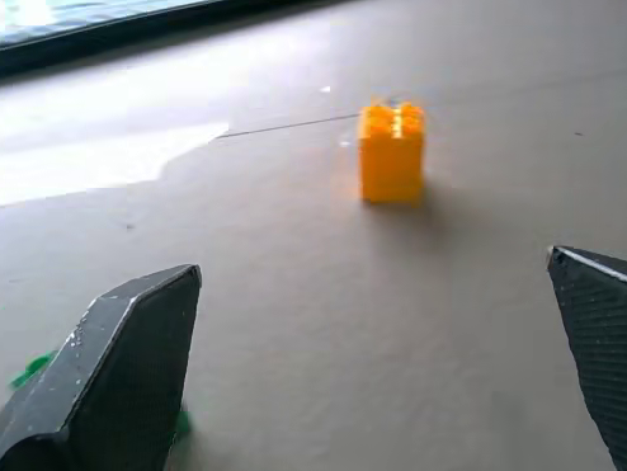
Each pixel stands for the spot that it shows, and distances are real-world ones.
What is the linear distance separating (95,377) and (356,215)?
18.8 cm

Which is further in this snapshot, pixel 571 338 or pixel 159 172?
pixel 159 172

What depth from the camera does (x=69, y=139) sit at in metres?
0.332

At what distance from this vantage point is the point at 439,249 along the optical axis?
21.7cm

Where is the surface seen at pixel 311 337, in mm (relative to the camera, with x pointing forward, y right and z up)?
(184, -1, -38)

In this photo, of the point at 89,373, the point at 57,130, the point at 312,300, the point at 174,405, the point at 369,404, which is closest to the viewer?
the point at 89,373

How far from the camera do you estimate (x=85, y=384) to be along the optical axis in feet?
0.201

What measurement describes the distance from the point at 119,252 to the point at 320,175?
10.8cm

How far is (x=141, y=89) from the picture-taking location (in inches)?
15.30

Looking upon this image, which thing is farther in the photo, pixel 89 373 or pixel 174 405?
pixel 174 405

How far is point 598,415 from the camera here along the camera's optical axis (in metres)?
0.083

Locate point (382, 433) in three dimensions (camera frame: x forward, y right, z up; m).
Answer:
(0.151, 0.021, -0.061)

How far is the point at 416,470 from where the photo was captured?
0.141 m

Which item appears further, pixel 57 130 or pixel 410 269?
pixel 57 130

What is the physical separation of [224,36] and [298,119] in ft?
0.676

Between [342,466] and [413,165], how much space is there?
0.144 meters

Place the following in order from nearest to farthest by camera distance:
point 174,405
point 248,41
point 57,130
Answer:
1. point 174,405
2. point 57,130
3. point 248,41

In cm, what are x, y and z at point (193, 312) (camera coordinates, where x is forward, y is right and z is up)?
(9.9, -2.4, -1.5)

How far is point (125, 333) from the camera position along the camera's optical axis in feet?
0.228

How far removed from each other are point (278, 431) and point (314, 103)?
242mm

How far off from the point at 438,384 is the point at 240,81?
0.294 metres

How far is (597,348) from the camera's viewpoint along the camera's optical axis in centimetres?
8.4

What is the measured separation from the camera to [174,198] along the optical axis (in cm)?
26.6
